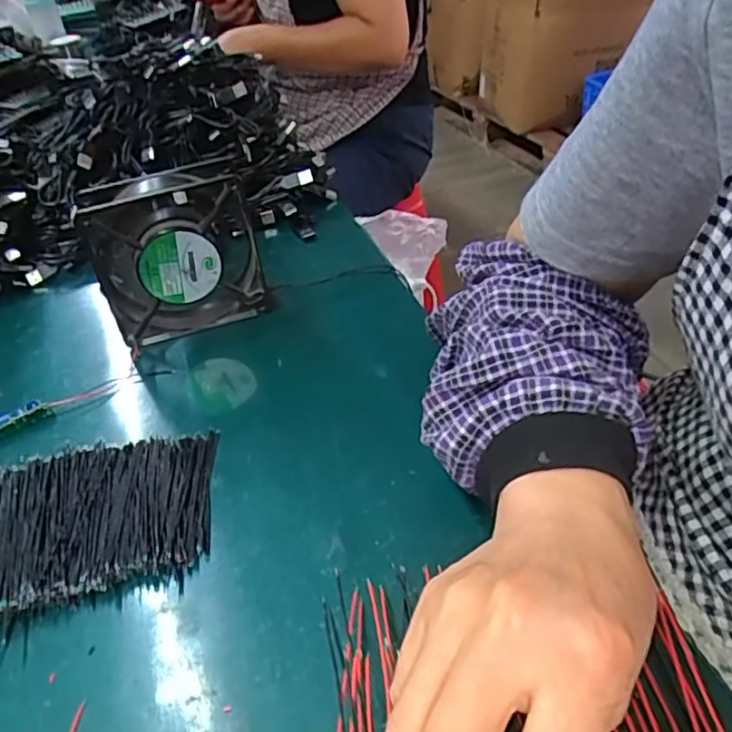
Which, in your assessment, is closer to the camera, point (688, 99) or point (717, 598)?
point (688, 99)

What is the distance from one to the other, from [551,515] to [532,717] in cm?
8.2

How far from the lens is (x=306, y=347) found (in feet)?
1.604

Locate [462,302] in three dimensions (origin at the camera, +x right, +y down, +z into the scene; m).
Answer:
(0.056, -0.038, 0.380)

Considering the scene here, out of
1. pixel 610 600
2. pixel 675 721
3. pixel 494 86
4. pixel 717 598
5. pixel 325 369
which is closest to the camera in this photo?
pixel 610 600

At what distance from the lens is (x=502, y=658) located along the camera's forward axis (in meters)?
0.200

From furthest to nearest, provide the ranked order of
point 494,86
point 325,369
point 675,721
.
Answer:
point 494,86 > point 325,369 > point 675,721

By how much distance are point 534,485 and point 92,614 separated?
0.232 meters

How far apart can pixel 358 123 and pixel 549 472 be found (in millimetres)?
953

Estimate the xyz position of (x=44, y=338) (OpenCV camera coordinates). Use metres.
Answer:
(-0.270, -0.023, 0.512)

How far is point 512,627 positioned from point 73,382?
383 millimetres

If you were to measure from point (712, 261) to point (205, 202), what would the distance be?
1.070ft

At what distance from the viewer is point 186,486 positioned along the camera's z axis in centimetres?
37.2

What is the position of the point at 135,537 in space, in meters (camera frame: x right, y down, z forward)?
(-0.126, 0.094, 0.337)

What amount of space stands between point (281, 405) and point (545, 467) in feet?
0.698

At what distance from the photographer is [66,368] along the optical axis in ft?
1.584

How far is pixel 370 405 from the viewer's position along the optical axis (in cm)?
42.2

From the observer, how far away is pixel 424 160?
3.921 feet

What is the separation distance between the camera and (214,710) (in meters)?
0.277

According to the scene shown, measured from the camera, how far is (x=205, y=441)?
1.339ft

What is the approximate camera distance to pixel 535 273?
374 mm

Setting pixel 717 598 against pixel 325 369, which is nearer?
pixel 717 598

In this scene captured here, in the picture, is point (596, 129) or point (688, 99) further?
point (596, 129)
